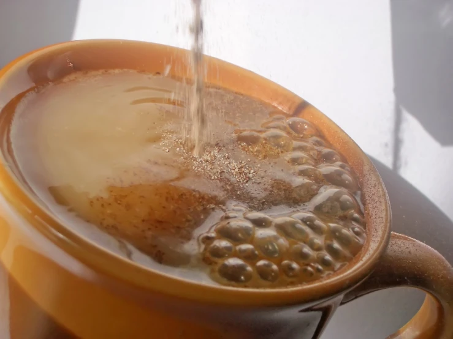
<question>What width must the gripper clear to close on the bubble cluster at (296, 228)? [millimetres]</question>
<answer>32</answer>
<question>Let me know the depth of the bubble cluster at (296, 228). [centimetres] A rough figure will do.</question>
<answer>14</answer>
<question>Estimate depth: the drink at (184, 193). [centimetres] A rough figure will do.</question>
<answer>14</answer>
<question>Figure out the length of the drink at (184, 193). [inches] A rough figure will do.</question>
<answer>3</answer>
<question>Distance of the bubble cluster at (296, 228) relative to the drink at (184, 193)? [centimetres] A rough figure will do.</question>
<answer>2</answer>
